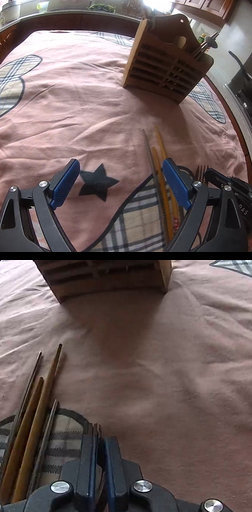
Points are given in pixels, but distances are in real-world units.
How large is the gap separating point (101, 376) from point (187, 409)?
0.230ft

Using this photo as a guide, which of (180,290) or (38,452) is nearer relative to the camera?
(38,452)

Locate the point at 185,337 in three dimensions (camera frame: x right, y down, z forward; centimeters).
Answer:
(4.7, -3.7, 17.4)

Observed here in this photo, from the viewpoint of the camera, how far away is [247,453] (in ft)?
0.365

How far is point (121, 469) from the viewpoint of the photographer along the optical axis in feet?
0.297

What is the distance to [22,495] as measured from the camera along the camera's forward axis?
12.9cm

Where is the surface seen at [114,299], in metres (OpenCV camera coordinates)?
(-0.011, -0.092, 0.236)

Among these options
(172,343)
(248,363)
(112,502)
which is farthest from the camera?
(172,343)

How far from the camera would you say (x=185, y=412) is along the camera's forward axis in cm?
13.7

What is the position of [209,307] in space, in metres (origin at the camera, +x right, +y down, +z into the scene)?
(0.076, -0.069, 0.189)

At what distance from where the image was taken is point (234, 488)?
10.3 cm

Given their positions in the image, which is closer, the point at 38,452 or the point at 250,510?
the point at 250,510

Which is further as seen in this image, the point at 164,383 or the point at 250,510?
the point at 164,383

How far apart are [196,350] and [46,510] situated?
0.143 metres

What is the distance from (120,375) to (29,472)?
0.094 metres

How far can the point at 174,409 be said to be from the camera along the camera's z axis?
0.140 m

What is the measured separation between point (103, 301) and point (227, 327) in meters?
0.135

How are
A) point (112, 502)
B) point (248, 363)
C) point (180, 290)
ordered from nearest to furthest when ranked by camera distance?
point (112, 502)
point (248, 363)
point (180, 290)

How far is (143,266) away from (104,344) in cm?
9.1

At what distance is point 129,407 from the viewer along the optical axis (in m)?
0.150

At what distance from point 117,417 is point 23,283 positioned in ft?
1.159

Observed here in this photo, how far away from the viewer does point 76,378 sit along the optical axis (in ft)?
0.592

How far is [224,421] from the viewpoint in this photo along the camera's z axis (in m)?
0.125
